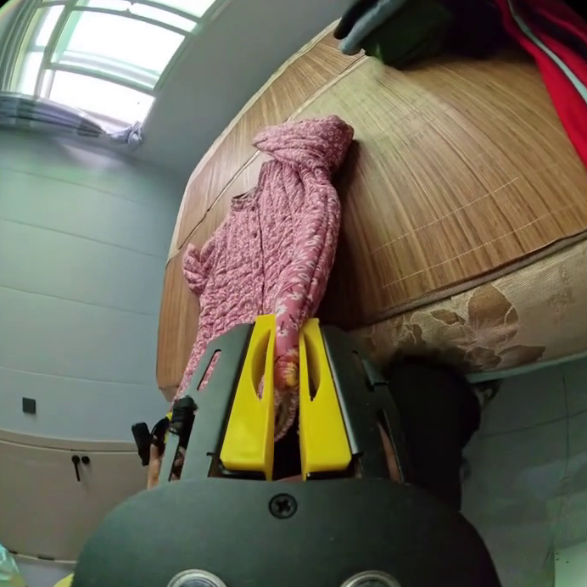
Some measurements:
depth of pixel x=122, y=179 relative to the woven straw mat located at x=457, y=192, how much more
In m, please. Close to 1.501 metres.
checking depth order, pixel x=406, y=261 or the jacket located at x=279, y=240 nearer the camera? I'd say pixel x=406, y=261.
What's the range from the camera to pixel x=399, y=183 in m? Around 0.362 metres.
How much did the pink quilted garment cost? Can't tell from the photo.
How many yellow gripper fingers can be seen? There are two yellow gripper fingers.
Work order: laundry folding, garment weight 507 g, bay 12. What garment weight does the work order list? 507 g
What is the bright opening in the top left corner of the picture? Window
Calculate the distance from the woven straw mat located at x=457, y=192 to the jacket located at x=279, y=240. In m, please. 0.350 metres
